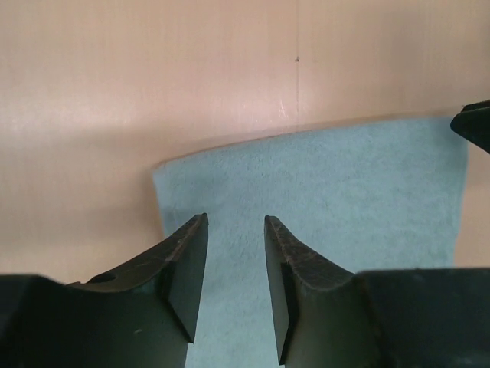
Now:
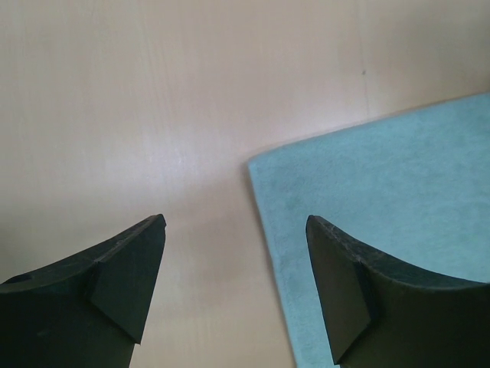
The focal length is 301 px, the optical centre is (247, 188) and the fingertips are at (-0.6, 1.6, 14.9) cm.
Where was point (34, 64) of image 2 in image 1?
out of view
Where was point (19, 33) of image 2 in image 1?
out of view
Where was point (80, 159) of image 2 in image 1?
out of view
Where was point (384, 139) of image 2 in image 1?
[329, 153]
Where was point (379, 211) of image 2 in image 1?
[309, 236]
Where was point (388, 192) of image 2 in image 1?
[322, 215]
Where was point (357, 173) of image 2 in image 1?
[293, 190]
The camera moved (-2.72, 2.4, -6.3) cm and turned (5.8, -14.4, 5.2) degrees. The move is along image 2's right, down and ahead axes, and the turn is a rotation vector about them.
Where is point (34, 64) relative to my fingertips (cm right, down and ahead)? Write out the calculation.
Same point in image 1: out of view, so can't triangulate
Estimated depth ≈ 24.6 cm
Right of the camera ≈ -17.6 cm
Down from the camera ≈ -10.2 cm
Offset = (right, down, depth) - fingertips = (-17.6, -10.2, 24.6) - (-0.6, 1.6, 14.9) = (-17.0, -11.8, 9.7) cm
Between the fingers? no
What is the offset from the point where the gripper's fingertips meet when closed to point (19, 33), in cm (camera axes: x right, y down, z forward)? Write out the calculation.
Same point in image 1: out of view, so can't triangulate
Estimated depth ≈ 24.4 cm
Right of the camera ≈ -18.7 cm
Down from the camera ≈ -12.7 cm
Offset = (right, down, depth) - fingertips = (-18.7, -12.7, 24.4) - (-0.6, 1.6, 14.9) = (-18.1, -14.3, 9.5) cm
Between the fingers? no
